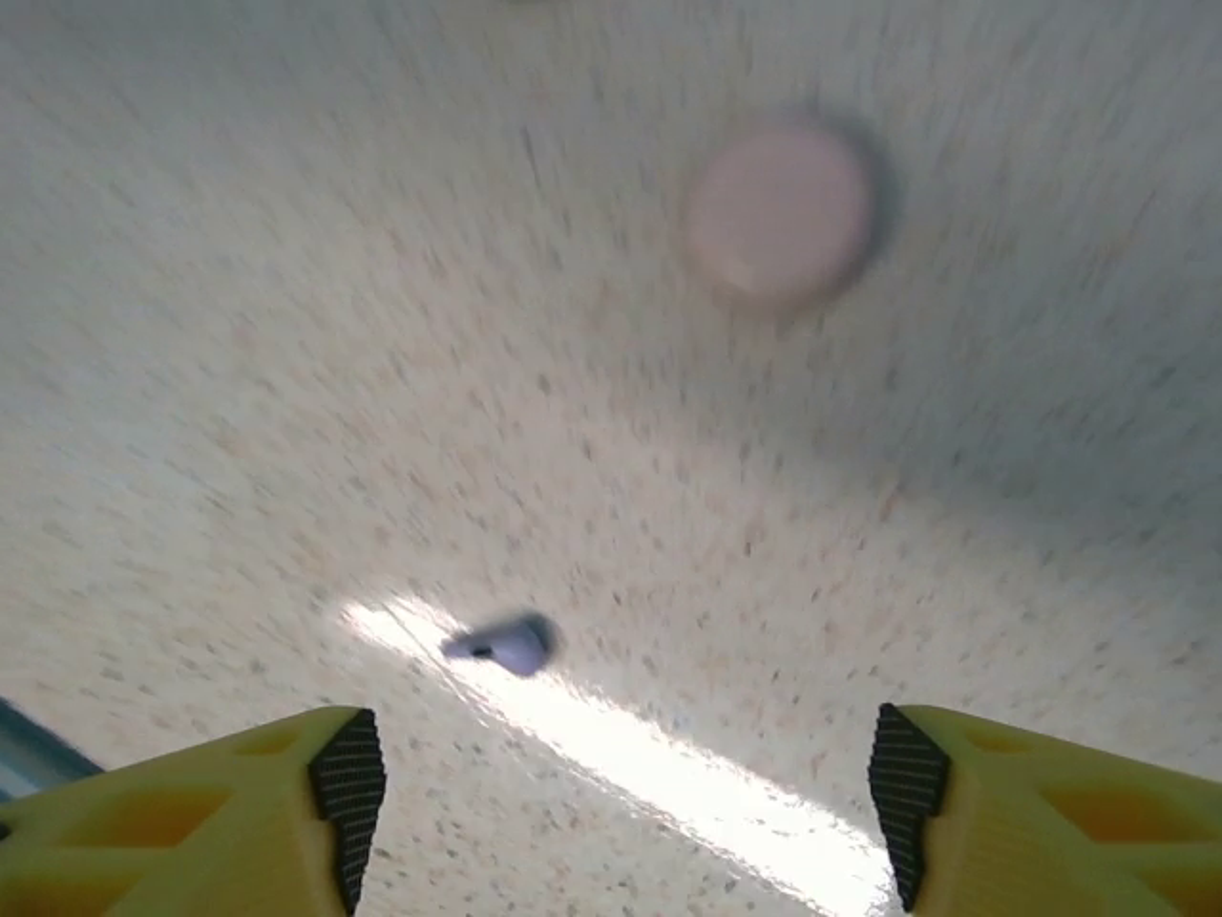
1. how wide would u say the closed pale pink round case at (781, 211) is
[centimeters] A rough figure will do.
About 5 cm across.
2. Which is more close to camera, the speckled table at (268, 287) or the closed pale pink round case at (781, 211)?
The closed pale pink round case is closer.
